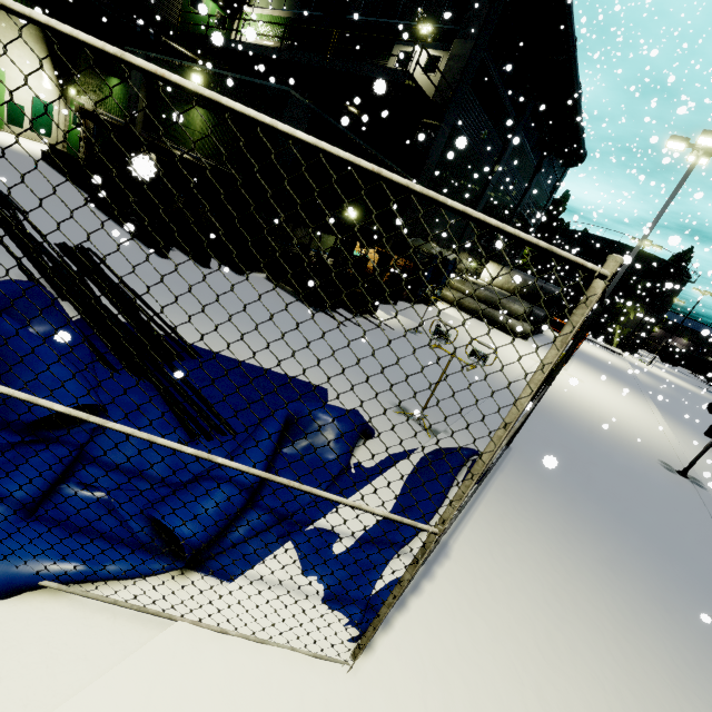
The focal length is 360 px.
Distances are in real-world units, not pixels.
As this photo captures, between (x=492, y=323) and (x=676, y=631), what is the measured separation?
18.9 metres

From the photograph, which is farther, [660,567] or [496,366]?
[496,366]

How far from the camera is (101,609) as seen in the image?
2.41 meters

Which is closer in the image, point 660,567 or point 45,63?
point 660,567

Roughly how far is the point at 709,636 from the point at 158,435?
22.5 feet

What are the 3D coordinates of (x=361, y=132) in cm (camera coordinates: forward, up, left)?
(1702, 1066, -24)

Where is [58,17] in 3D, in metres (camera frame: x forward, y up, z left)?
(16.42, 15.63, 13.73)

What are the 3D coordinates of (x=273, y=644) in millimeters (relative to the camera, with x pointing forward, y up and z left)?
(2473, -2005, 576)

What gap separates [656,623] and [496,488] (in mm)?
2161

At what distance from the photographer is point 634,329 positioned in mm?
47938

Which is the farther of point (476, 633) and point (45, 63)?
point (45, 63)

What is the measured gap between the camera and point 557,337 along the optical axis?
5.55ft

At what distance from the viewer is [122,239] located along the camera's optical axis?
5.32m

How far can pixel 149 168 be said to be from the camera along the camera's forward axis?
2062mm

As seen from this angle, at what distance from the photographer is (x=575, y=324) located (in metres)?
1.63

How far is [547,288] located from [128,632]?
28.2 m

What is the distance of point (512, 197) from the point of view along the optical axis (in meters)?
26.6

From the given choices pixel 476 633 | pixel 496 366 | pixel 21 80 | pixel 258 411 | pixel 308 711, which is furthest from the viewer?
pixel 21 80

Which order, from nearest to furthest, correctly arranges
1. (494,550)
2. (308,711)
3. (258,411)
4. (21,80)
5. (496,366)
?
(308,711)
(494,550)
(258,411)
(496,366)
(21,80)

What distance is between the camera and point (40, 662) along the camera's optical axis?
6.82 feet

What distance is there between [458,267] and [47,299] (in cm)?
2502

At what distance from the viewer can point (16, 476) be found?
2.70 metres

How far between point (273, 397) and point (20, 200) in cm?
943
